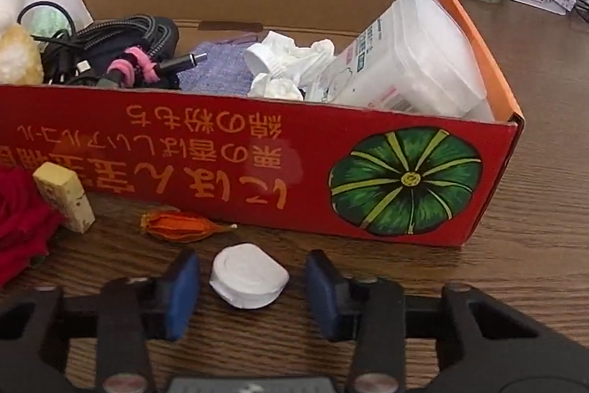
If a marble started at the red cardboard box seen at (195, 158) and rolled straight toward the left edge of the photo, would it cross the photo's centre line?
No
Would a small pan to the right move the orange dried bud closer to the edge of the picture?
Yes
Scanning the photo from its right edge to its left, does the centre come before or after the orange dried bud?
Before
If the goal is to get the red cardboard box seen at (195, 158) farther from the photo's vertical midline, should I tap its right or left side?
Right
